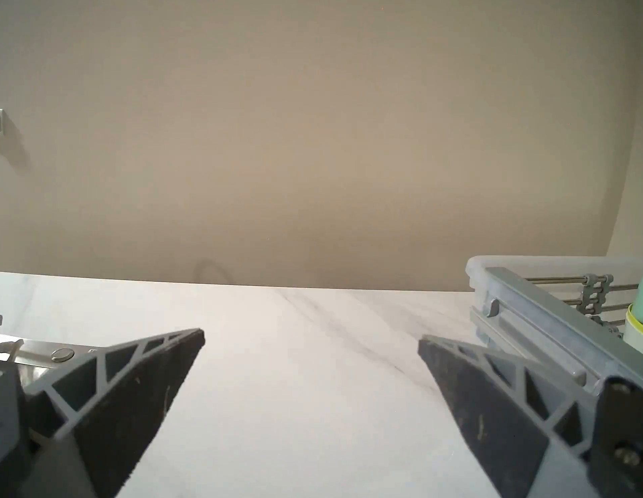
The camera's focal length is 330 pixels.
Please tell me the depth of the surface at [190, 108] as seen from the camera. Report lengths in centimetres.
86.0 cm
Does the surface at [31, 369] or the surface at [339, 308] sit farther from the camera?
The surface at [339, 308]
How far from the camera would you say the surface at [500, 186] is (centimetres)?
105.8 cm
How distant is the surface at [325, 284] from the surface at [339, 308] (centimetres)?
37.5 cm
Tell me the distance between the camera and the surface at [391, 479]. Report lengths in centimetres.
34.9 cm
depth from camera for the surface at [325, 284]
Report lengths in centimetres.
110.1 cm
